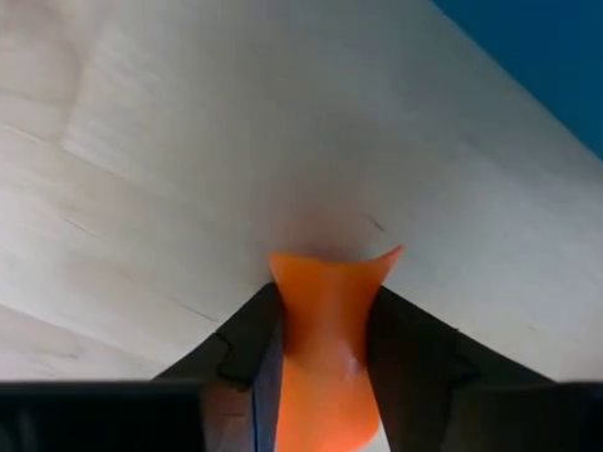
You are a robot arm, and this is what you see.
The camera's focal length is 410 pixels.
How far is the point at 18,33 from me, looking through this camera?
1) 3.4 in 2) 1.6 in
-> 1) 3.4 in
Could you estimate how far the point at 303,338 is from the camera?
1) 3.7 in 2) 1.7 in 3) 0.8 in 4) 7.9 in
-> 1) 3.7 in
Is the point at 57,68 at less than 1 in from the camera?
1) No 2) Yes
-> 1) No
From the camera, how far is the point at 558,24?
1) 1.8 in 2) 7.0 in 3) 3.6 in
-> 3) 3.6 in
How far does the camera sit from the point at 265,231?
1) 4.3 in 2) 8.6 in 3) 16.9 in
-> 1) 4.3 in
